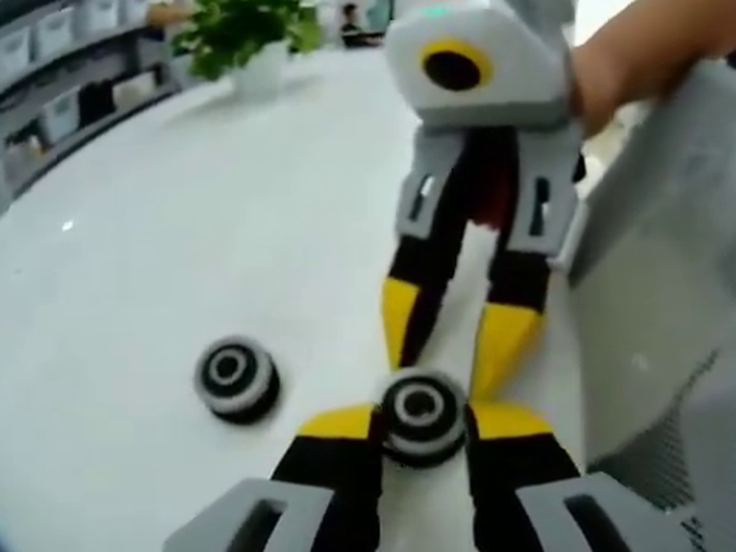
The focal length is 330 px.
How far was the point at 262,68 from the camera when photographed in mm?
613

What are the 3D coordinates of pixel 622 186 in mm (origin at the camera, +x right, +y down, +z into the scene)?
(187, -65, 184)

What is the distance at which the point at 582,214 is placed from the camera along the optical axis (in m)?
0.111

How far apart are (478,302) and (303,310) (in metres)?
0.105

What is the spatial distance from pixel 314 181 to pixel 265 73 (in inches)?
20.20

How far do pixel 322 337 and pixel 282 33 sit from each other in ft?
2.266

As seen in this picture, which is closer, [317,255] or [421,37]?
[421,37]

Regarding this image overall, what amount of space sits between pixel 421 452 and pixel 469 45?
0.504 ft

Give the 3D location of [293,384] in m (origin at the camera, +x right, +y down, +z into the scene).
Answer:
(-0.039, 0.055, 0.160)

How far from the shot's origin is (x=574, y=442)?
119mm

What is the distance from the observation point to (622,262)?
182 millimetres

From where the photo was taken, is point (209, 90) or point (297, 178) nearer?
point (297, 178)

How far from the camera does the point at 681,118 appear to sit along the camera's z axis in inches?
5.07

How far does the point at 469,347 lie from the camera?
0.168 m

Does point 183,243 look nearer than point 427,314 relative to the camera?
No

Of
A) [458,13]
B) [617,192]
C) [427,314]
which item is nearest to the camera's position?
[458,13]

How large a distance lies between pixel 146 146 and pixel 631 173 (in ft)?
2.447

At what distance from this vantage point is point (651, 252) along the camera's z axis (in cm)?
15.8

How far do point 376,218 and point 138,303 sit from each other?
203 millimetres

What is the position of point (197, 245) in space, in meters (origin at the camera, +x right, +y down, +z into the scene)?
(-0.146, -0.023, 0.253)

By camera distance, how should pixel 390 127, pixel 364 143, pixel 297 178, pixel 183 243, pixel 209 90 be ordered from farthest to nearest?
pixel 209 90 > pixel 390 127 > pixel 364 143 > pixel 297 178 > pixel 183 243

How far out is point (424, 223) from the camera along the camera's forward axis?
0.502 feet

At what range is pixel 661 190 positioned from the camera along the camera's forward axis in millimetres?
154
